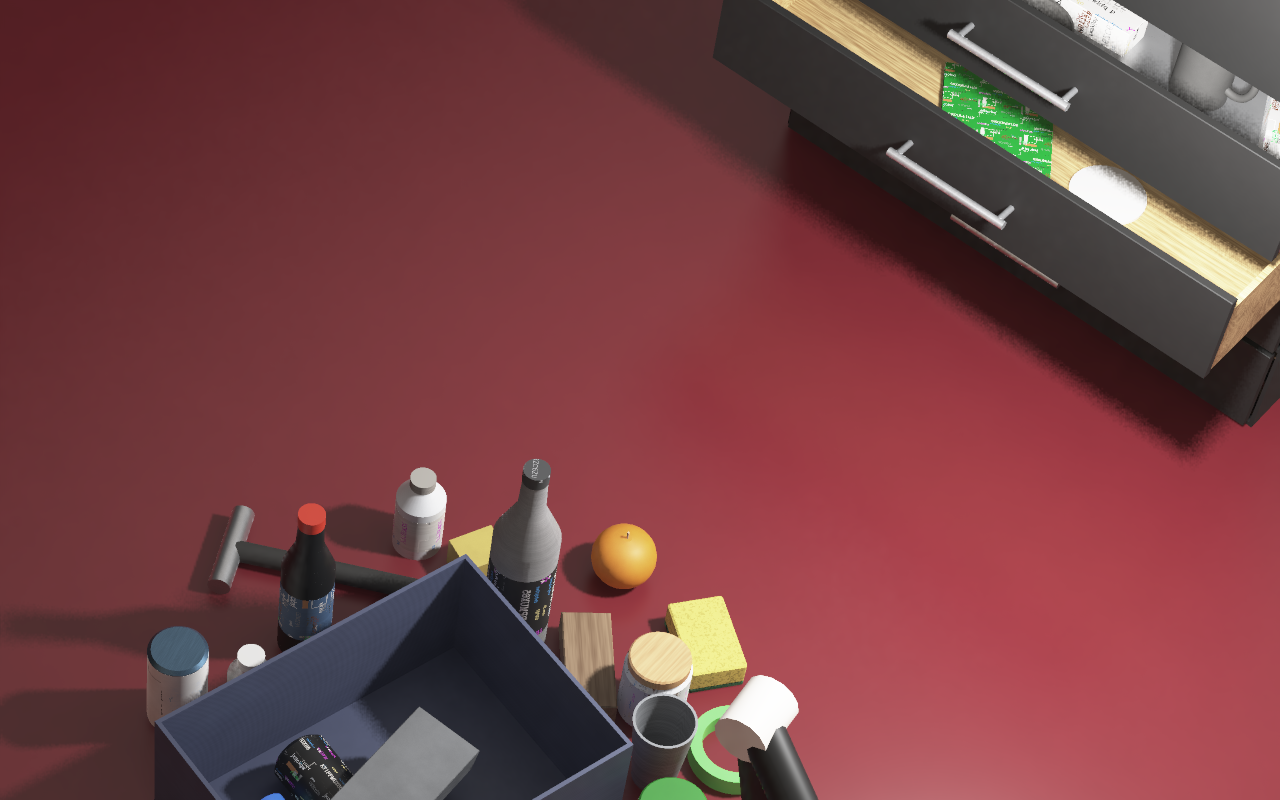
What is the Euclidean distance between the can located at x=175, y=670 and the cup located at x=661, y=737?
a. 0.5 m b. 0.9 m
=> a
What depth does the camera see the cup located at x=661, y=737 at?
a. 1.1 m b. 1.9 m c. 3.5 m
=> c
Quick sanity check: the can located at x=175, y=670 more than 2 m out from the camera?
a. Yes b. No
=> a
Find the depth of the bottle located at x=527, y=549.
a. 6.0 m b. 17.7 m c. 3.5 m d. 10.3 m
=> c
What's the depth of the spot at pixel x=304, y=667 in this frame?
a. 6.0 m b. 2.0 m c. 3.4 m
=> c
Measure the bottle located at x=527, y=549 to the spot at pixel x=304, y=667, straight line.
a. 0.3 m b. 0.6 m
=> a
